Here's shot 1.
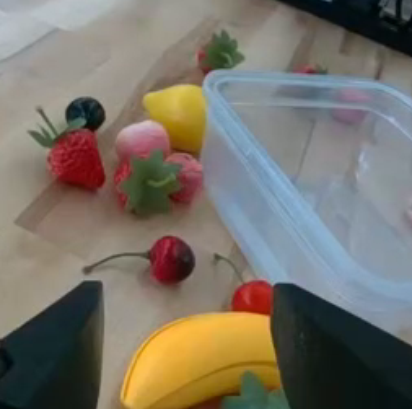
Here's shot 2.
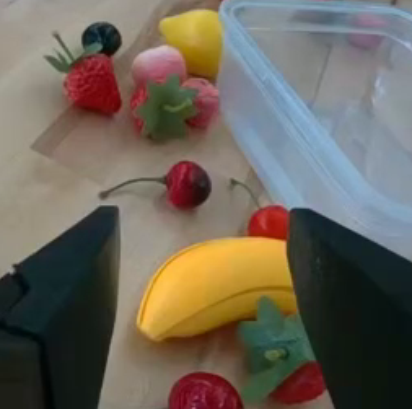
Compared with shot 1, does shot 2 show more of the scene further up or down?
down
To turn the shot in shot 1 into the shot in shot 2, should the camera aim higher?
no
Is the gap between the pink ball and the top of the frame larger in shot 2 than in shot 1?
no
